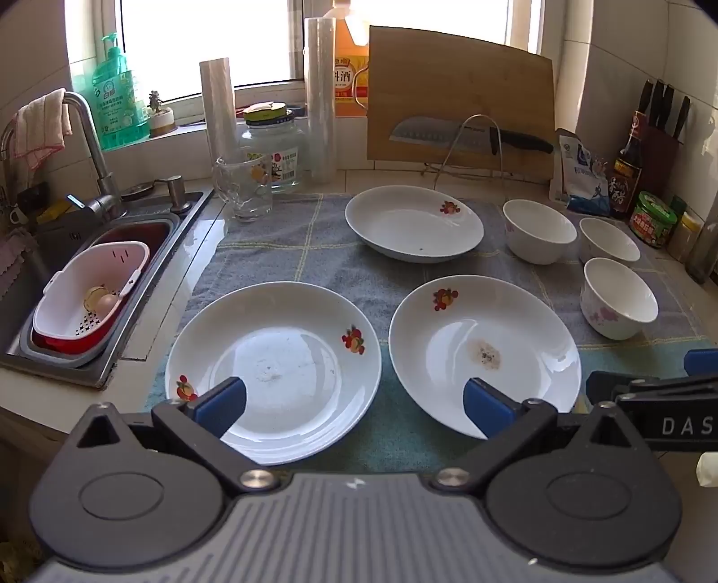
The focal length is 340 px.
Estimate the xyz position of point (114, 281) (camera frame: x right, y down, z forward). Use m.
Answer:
(-0.423, -0.033, 0.477)

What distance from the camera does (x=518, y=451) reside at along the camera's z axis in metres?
0.066

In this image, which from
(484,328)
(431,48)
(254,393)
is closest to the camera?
(254,393)

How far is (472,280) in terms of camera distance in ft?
1.095

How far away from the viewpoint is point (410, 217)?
1.570 feet

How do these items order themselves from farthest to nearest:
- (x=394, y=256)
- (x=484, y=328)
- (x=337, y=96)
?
(x=337, y=96)
(x=394, y=256)
(x=484, y=328)

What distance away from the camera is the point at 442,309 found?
32.9 centimetres

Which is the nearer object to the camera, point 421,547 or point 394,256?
point 421,547

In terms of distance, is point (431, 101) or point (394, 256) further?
point (431, 101)

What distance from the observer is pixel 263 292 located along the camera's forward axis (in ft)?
1.044

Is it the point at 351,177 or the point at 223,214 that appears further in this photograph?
the point at 351,177

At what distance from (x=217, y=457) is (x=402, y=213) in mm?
458

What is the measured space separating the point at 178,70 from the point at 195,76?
0.176 feet

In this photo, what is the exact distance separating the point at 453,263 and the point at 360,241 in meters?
0.121

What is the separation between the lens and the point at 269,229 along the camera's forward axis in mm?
454

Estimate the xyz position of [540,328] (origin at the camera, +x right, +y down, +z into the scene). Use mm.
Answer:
(186, 28, 298)

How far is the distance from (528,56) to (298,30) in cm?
47.4

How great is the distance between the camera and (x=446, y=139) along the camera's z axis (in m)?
0.500

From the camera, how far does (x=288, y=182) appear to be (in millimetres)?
537

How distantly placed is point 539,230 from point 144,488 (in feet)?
1.689

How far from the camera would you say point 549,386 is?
25.9cm

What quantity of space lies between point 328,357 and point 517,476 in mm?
243

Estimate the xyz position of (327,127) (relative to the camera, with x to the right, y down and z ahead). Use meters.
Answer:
(-0.046, -0.294, 0.513)
